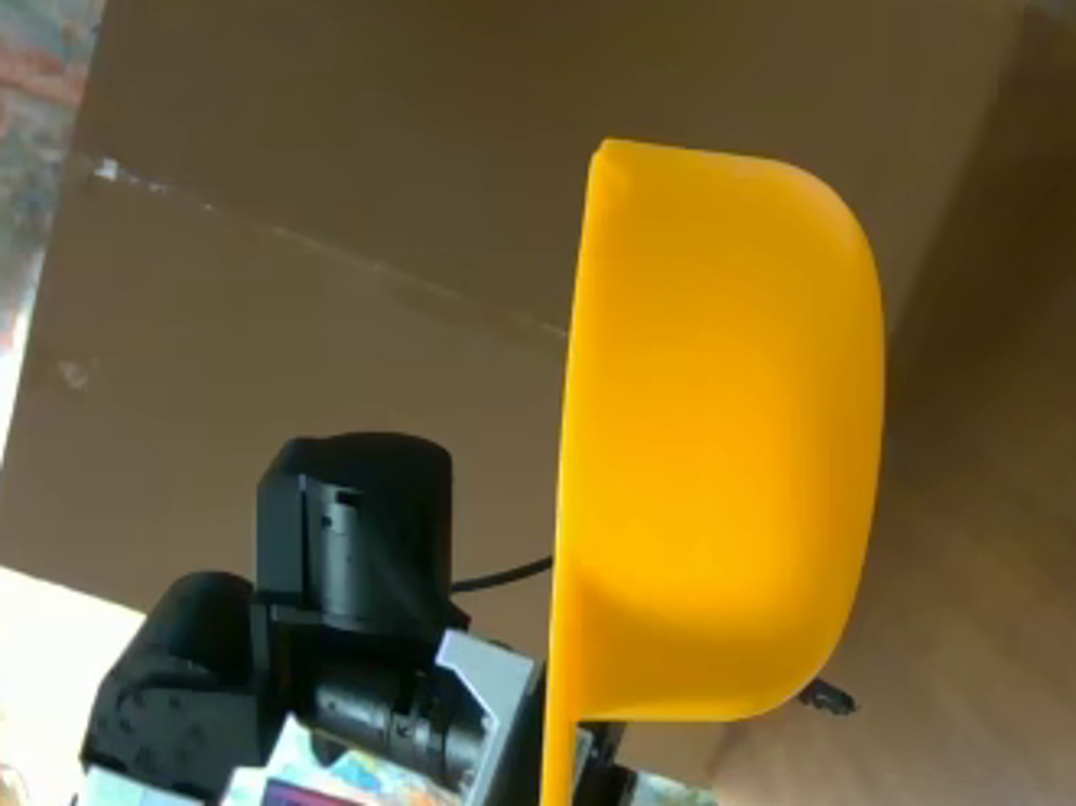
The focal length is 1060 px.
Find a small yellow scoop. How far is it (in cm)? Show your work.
Location: (723, 414)
Edge pixels: (558, 524), (863, 548)
Apparent size = √((863 − 558)² + (548 − 524)²) = 306 px
Actual size ≈ 3.0 cm
Distance from the camera = focal length × actual size / apparent size = 1060 × 3.0 / 306 = 10.4 cm
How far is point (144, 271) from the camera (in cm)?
95.1
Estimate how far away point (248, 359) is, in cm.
97.6
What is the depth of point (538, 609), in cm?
103.7
